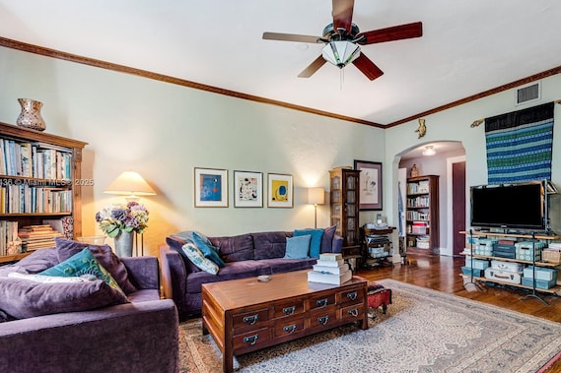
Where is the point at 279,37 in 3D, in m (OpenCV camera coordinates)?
(-0.01, -1.19, 2.27)

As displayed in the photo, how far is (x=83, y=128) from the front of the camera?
3.34 m

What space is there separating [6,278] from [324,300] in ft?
6.48

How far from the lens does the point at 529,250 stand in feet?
11.6

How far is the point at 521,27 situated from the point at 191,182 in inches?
160

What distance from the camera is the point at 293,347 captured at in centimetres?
226

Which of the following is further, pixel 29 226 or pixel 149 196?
pixel 149 196

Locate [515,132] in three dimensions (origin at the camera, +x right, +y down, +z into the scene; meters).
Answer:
(3.28, -0.76, 3.97)

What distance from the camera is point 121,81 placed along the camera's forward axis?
355cm

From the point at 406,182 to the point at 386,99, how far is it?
3.63 metres

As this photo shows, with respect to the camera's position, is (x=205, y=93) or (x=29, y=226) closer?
(x=29, y=226)

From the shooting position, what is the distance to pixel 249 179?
4.44 meters

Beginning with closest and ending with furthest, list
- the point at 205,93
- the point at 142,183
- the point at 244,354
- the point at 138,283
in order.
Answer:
the point at 244,354, the point at 138,283, the point at 142,183, the point at 205,93

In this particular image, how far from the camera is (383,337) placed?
2.42 m

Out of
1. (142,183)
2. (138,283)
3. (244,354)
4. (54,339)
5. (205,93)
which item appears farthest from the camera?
(205,93)

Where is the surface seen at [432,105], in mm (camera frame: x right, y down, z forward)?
(2631, -1401, 4929)

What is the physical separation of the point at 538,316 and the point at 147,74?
5197mm

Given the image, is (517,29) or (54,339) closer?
(54,339)

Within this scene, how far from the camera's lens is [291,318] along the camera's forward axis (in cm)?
218

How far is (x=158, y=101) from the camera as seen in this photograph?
3.77 meters

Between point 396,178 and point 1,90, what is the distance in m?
6.19

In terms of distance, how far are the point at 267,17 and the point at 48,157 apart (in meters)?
2.58

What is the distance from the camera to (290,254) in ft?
13.3
